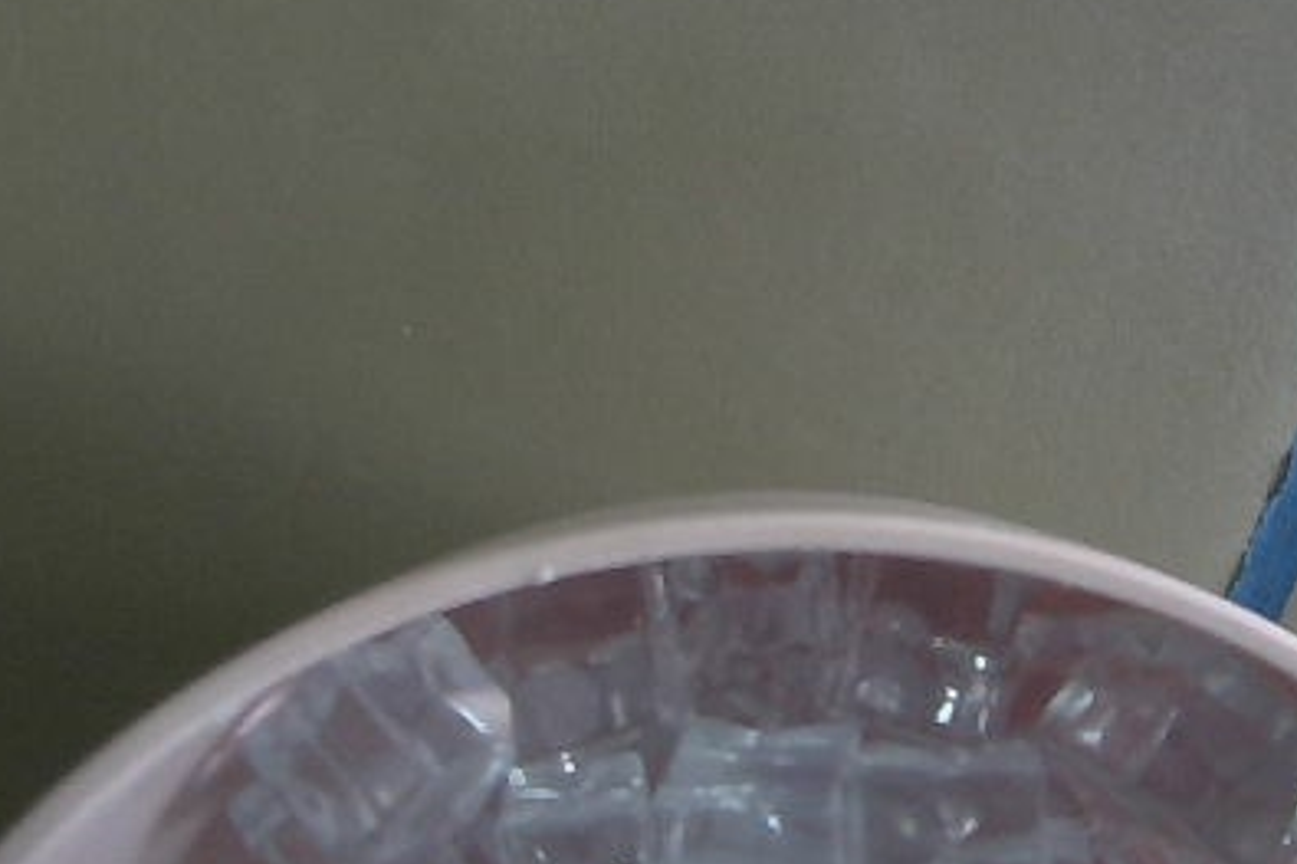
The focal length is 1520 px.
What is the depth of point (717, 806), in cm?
19.0
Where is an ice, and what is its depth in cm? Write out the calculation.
Pixel: (747, 799)
Edge pixels: (656, 825), (847, 836)
Span in the image = sqrt((847 - 656)^2 + (836 - 825)^2) = 191 px
Actual span: about 2.4 cm
Depth = focal length * actual span / span in the image = 1520 * 2.4 / 191 = 19.1 cm
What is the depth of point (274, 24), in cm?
23.1
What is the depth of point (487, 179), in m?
0.236
